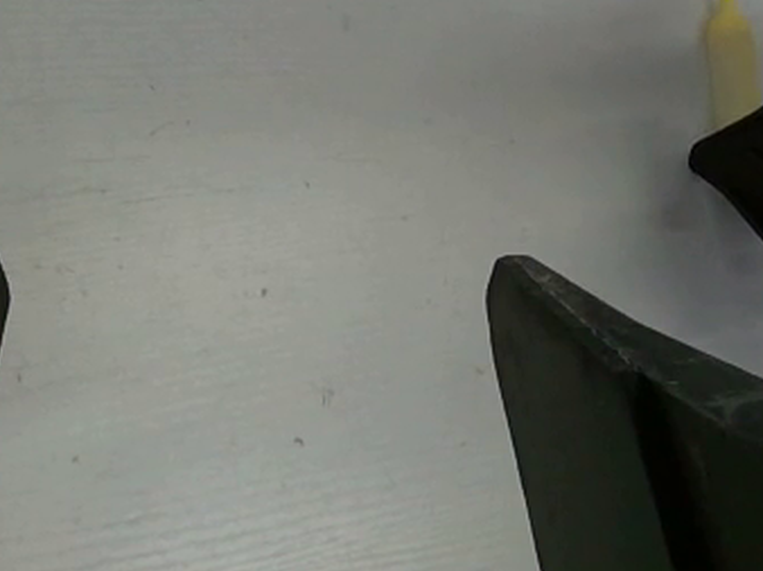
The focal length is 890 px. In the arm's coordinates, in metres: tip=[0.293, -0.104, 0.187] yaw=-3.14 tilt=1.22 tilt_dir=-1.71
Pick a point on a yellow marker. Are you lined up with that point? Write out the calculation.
Yellow marker: pixel (730, 30)
Spot straight below the gripper: (78, 362)
Error right in the image ≈ 0.311 m
Error up in the image ≈ 0.175 m
Image right, in the arm's axes = (cos(yaw), sin(yaw)) = (cos(-3.14), sin(-3.14)) = (-1.000, -0.002)
Image up, in the arm's axes = (-sin(yaw), cos(yaw)) = (0.002, -1.000)
Move = error right * image right + error up * image up = 0.311 * (-1.000, -0.002) + 0.175 * (0.002, -1.000) = (-0.311, -0.176) m
Target = tip + move = (0.293, -0.104) + (-0.311, -0.176) = (-0.018, -0.280) m
Distance to move = sqrt((-0.311)^2 + (-0.176)^2) = 0.357 m
Lined up (within 0.02 m)? 0.357 >= 0.02, so no
